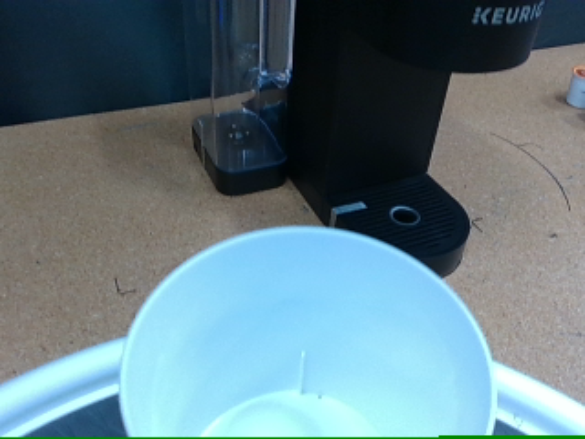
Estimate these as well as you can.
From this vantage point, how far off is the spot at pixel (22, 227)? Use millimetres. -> 513 mm
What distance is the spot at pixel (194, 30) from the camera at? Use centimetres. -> 50.7 cm
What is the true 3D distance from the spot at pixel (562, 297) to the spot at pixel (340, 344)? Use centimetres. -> 39.3 cm
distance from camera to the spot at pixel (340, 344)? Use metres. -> 0.156 m
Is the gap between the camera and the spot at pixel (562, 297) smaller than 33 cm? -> no
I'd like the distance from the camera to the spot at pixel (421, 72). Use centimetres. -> 48.2 cm
